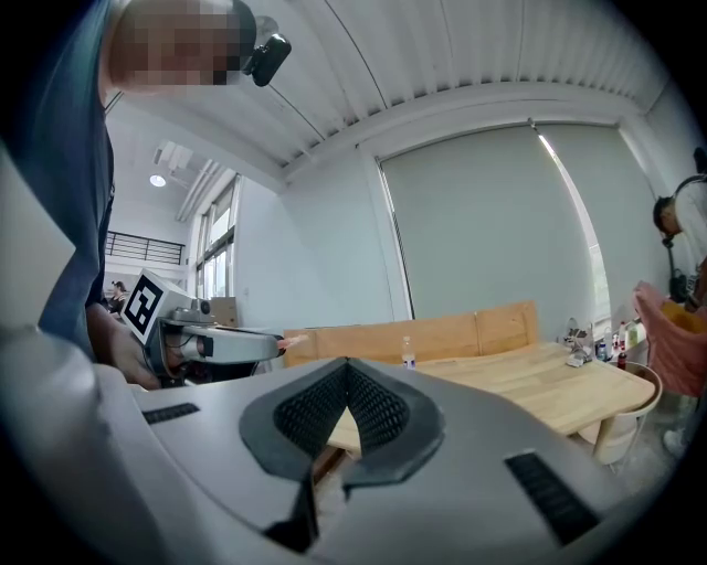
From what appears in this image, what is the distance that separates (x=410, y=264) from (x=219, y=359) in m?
1.36

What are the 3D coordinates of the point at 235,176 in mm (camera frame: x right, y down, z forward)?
(-3296, -2901, 3666)

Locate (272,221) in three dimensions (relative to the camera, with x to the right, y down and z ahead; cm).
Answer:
(-103.9, -74.5, 195.4)

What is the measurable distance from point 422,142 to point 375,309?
169.0cm

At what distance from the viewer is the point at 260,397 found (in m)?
0.06

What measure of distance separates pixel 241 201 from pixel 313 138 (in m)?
1.83

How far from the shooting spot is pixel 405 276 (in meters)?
1.33

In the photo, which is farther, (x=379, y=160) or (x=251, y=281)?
(x=251, y=281)

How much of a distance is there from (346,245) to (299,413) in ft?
4.65

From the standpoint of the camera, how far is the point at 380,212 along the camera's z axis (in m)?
1.29

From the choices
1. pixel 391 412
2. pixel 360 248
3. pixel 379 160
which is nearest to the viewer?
pixel 391 412

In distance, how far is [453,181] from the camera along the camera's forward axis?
121.2cm

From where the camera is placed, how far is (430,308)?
1.24 m

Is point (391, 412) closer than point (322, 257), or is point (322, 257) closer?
point (391, 412)

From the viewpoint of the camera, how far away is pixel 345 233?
57.04 inches

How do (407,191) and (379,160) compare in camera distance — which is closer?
(407,191)

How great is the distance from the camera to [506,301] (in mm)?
996

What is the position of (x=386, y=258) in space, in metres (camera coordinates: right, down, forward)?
(0.244, -0.154, 1.232)

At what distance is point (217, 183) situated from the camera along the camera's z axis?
3.77 m

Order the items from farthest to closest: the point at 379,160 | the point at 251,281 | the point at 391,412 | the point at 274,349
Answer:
the point at 251,281, the point at 379,160, the point at 274,349, the point at 391,412

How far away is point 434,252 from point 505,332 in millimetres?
772

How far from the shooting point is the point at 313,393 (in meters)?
0.07

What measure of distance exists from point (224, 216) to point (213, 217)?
4.021ft
